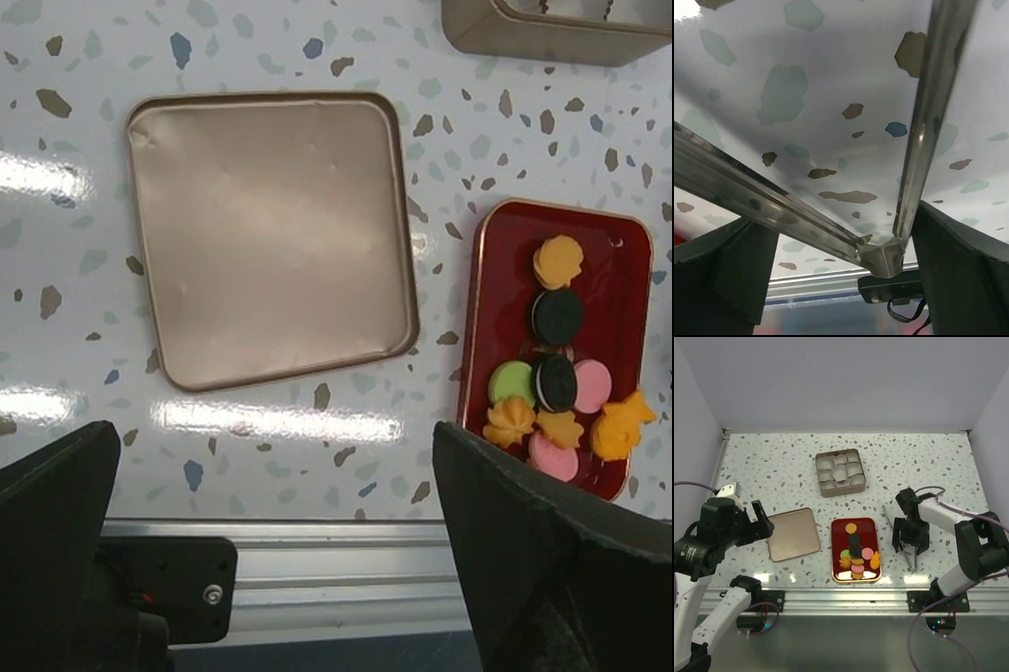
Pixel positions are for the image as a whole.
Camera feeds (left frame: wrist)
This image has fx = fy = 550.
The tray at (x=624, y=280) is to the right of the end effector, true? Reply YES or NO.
YES
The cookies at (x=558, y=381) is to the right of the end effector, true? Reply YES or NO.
YES
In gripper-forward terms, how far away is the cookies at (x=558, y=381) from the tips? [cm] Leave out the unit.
17.7
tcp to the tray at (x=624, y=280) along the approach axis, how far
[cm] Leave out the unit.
25.8
